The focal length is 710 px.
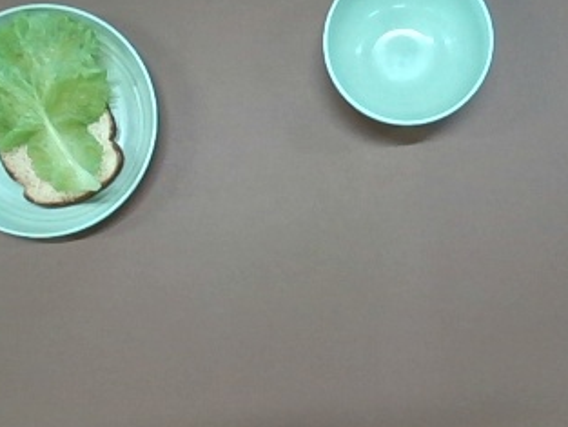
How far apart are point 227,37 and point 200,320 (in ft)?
0.816

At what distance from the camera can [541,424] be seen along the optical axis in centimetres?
59.4

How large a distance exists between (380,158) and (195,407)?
0.884 feet

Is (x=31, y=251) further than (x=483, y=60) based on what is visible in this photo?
Yes

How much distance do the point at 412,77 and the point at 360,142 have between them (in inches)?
2.79

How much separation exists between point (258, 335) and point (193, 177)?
14.9cm

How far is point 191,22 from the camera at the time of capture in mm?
626

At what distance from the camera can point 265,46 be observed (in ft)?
2.044

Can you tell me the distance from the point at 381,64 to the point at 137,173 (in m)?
0.229

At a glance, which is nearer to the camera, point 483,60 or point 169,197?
point 483,60

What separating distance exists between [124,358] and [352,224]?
0.231m

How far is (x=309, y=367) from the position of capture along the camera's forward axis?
604 mm

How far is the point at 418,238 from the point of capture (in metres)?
0.608

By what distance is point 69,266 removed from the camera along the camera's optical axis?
0.617m

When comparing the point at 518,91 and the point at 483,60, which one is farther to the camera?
the point at 518,91

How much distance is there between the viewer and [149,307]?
61.2 centimetres

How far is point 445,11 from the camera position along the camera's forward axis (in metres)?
0.590

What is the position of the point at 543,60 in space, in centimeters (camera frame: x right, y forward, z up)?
(22.5, 61.4, 13.2)

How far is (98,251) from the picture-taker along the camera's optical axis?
617 mm

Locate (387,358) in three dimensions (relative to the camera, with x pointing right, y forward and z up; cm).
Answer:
(8.9, 60.2, -12.6)

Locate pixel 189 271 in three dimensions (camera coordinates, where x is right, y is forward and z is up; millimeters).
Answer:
(-82, 613, -51)
